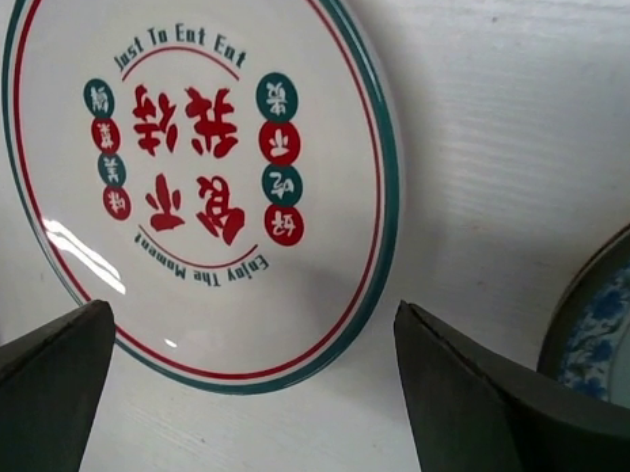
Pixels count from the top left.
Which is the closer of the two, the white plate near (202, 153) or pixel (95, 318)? pixel (95, 318)
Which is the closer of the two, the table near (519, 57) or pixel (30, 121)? the table near (519, 57)
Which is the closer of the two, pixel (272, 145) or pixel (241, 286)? pixel (272, 145)
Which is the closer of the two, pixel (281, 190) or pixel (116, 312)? pixel (281, 190)
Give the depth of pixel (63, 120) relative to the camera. roughly 0.248 meters
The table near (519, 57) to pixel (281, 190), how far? roughly 0.093 meters
